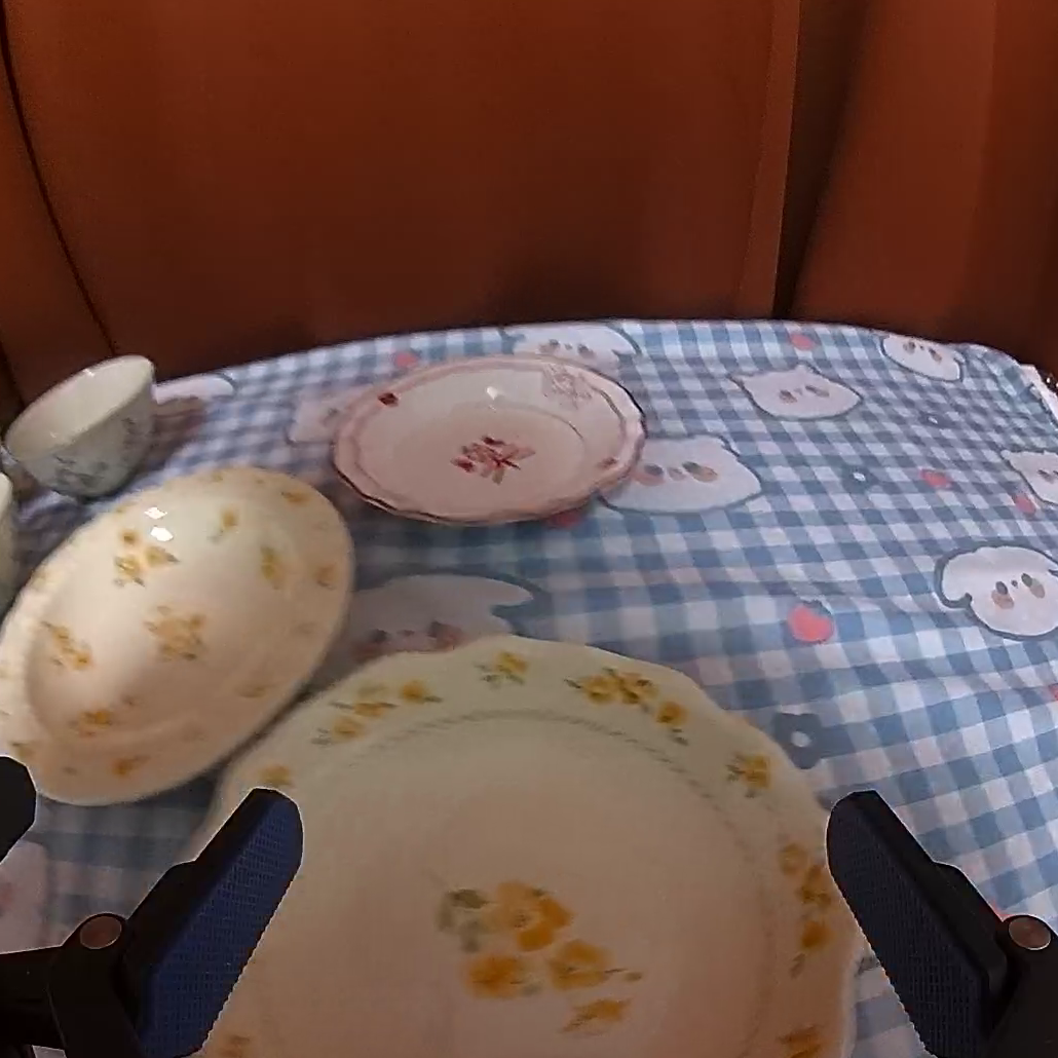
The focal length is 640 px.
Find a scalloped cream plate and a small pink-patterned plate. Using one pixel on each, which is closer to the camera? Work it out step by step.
Scalloped cream plate: pixel (548, 984), depth ≈ 17.9 cm
Small pink-patterned plate: pixel (491, 438), depth ≈ 37.8 cm
Compare the depths: 17.9 < 37.8
Closer: scalloped cream plate
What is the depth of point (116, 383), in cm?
36.4
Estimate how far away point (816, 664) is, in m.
0.273
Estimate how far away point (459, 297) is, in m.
0.478
